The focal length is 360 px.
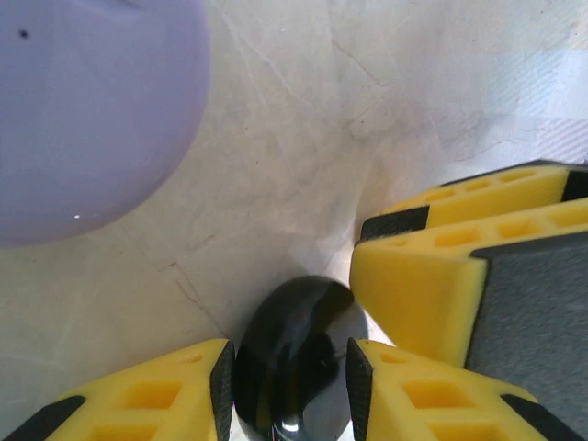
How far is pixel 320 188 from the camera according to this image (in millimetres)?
105

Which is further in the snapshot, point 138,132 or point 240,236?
point 240,236

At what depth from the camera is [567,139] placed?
324 millimetres

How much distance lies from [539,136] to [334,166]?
23.1 cm

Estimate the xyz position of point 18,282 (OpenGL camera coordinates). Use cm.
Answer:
(-4.5, -1.0, -5.9)

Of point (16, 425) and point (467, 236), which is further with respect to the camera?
point (467, 236)

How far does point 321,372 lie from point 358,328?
1.9cm

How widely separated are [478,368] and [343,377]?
0.036 meters

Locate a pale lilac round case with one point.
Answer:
(84, 110)

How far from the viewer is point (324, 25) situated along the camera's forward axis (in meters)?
0.088

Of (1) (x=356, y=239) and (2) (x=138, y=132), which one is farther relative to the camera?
(1) (x=356, y=239)

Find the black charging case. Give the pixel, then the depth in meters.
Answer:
(292, 361), 0.085 meters

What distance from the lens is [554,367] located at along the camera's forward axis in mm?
72

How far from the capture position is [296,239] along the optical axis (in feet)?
0.342

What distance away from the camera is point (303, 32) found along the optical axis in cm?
8.5

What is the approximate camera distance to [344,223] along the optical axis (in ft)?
0.390

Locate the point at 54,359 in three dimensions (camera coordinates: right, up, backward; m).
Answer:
(-0.044, -0.026, -0.067)

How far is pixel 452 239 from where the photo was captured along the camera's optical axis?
3.52 inches
